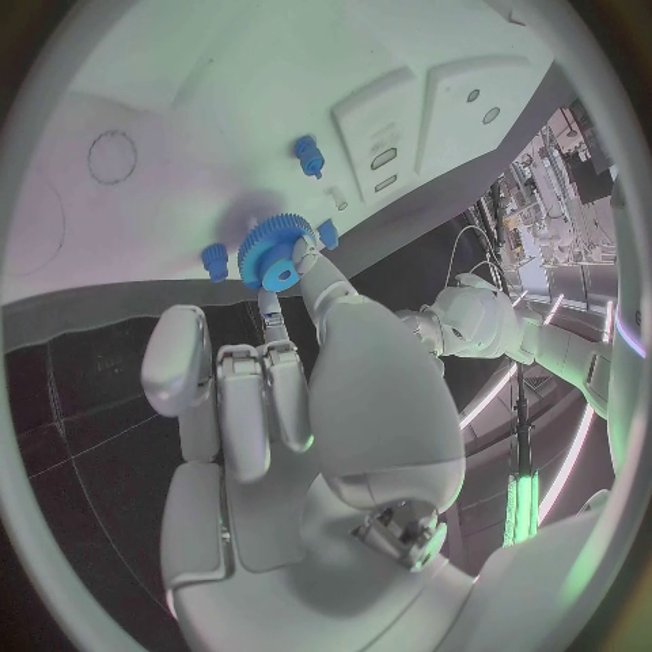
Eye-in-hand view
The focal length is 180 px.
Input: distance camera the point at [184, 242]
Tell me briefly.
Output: Approximately 10.6 centimetres.
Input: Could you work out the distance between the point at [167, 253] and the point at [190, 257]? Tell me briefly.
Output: ~2.3 centimetres
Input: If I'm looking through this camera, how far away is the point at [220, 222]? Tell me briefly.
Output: 11.3 centimetres, roughly.
